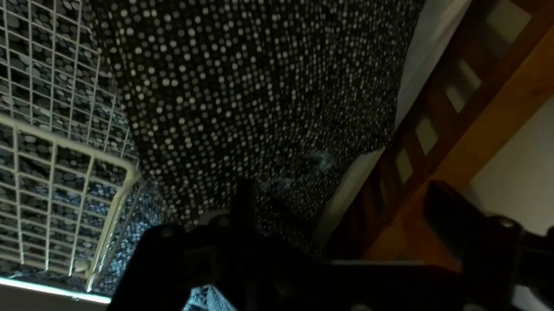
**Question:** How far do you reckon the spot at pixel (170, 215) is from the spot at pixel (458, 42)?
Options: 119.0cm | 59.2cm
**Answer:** 59.2cm

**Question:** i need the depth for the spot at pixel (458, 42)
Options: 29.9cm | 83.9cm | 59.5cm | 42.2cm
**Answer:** 59.5cm

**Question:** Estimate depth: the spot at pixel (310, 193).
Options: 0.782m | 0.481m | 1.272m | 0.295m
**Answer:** 0.782m

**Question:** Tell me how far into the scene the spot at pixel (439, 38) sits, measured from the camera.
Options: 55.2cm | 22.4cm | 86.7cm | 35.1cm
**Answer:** 55.2cm

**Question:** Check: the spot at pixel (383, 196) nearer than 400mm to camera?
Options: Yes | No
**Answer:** No

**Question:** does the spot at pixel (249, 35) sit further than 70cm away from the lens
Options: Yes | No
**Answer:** No

